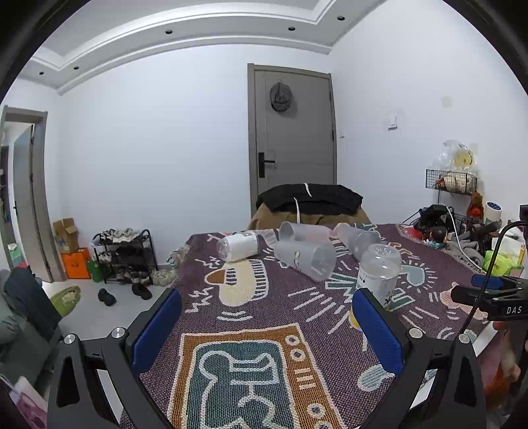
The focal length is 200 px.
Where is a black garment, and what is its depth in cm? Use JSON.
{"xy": [329, 200], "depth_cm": 90.6}
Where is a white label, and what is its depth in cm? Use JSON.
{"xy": [382, 288], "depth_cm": 23.5}
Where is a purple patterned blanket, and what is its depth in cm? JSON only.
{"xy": [263, 347], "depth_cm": 25.5}
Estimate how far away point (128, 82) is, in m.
1.289
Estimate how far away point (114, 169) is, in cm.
153.7
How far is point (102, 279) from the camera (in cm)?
160.6
